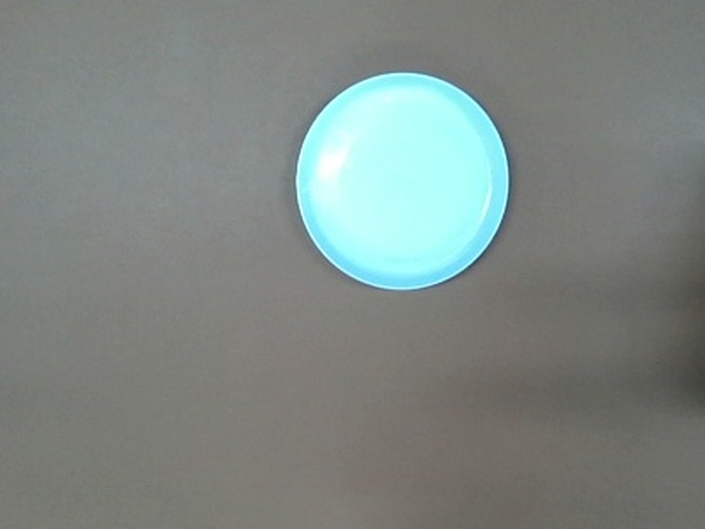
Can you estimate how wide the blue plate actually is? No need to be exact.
About 183 mm.
